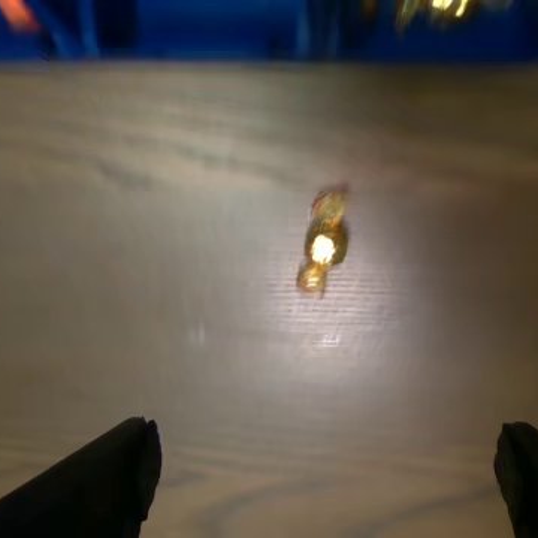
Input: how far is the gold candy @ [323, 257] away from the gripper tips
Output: Around 6.6 inches
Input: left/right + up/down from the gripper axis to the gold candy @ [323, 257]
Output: 0.3 inches to the left / 1.7 inches down
